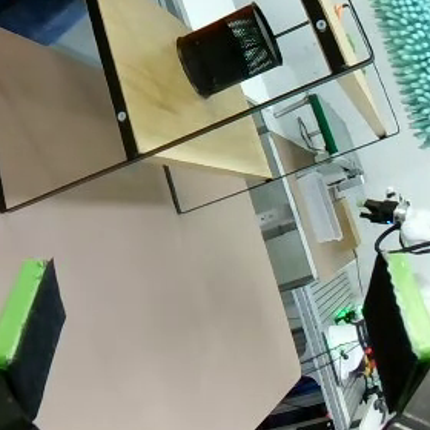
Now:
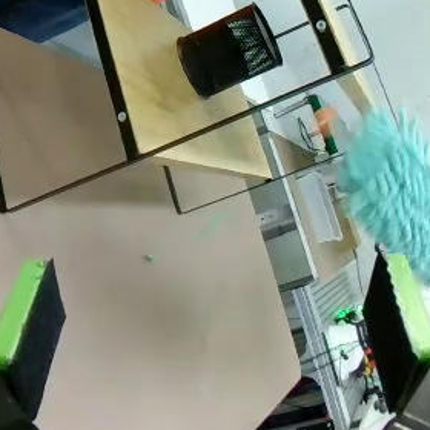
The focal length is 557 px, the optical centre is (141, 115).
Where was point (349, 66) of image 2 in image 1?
[349, 66]
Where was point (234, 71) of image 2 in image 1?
[234, 71]
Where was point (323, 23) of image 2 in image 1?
[323, 23]
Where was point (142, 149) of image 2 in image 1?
[141, 149]
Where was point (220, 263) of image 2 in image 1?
[220, 263]
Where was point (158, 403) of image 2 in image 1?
[158, 403]
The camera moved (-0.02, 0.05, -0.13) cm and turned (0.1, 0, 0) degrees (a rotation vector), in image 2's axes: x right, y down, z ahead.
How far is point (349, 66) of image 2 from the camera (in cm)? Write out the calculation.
In image 1: (349, 66)
Lens distortion: too large to triangulate
Depth by eye ≈ 37.6 cm
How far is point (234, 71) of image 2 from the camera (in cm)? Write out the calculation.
In image 1: (234, 71)
Lens distortion: small
With the camera's turn undone = (234, 71) rotated by (-0.1, 0, 0) degrees = (234, 72)
Disparity in y = 72 - 71 = 1 px, too small to triangulate
Depth by eye ≈ 61.8 cm
